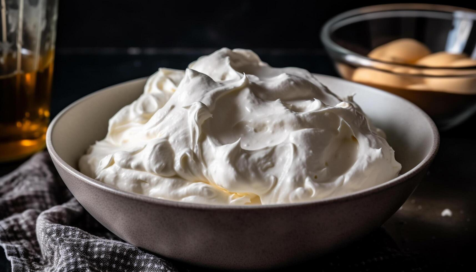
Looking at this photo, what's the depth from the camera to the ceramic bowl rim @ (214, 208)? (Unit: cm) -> 40.9
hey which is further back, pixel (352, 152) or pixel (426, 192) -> pixel (426, 192)
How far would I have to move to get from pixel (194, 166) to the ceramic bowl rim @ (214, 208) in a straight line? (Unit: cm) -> 5.8
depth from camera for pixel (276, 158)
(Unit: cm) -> 45.7
